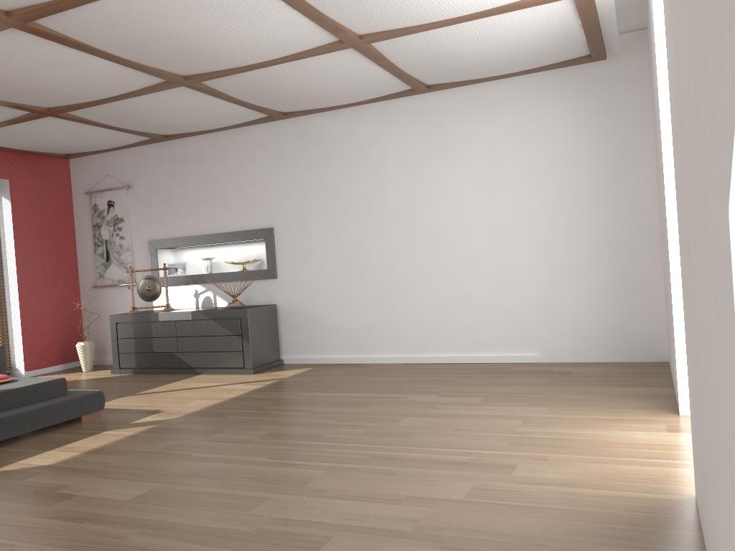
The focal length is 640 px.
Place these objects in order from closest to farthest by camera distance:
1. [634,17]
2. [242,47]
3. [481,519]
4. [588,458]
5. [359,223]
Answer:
[481,519] < [588,458] < [242,47] < [634,17] < [359,223]

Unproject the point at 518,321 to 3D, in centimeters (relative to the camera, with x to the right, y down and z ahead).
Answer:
(129, 39, 543)

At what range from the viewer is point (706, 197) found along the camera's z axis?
1186 millimetres

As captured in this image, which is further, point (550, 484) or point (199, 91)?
point (199, 91)

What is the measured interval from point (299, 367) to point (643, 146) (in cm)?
355

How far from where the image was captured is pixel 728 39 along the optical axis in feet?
2.57

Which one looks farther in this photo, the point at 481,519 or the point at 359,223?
the point at 359,223

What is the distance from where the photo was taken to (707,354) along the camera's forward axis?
4.60ft

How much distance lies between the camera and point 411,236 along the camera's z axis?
19.0ft

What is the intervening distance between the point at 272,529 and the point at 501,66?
372cm

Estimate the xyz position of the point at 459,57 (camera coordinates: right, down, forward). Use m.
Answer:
(0.64, -1.52, 4.43)

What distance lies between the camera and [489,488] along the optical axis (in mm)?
2544

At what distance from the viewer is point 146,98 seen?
5010mm

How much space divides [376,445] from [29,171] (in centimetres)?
561

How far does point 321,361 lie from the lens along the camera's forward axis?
6.19 meters

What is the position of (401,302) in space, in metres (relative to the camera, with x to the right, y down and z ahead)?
(0.31, 0.25, 5.85)

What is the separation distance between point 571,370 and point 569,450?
6.75ft

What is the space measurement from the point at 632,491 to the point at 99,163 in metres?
6.65

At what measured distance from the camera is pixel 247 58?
421 cm

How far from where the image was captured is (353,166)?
5982 mm

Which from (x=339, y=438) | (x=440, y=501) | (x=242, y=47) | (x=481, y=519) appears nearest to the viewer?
(x=481, y=519)

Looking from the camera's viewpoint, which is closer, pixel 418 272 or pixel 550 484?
pixel 550 484

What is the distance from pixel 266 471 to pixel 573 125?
3.75 metres
